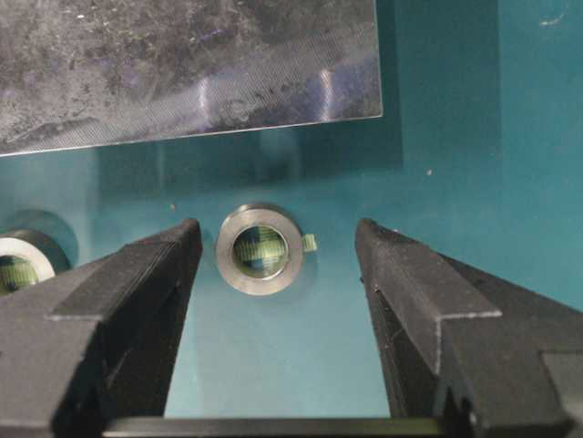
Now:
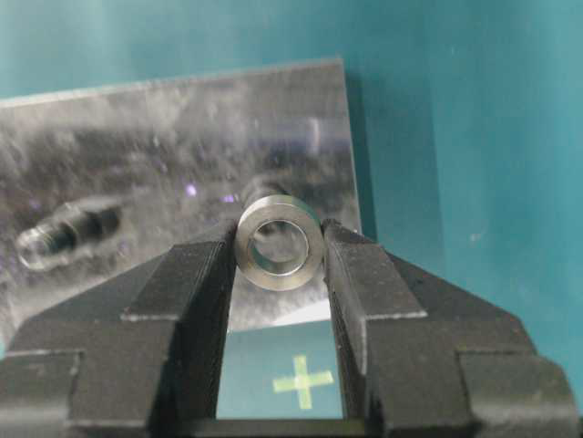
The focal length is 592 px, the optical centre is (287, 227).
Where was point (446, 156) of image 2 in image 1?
out of view
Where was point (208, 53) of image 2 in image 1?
out of view
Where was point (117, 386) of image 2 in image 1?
on the gripper
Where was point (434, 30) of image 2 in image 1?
out of view
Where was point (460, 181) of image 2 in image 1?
out of view
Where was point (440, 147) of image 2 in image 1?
out of view
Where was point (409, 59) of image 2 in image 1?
out of view
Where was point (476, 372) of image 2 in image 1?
on the gripper
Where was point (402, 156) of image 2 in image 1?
out of view
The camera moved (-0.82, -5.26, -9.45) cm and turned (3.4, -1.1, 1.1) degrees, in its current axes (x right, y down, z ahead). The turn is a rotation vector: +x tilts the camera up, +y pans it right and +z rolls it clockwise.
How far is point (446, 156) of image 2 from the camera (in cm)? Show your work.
Same point in image 1: out of view, so can't triangulate
Depth ≈ 25.3 cm
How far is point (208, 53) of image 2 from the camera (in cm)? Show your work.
Same point in image 1: out of view, so can't triangulate
Depth ≈ 24.2 cm
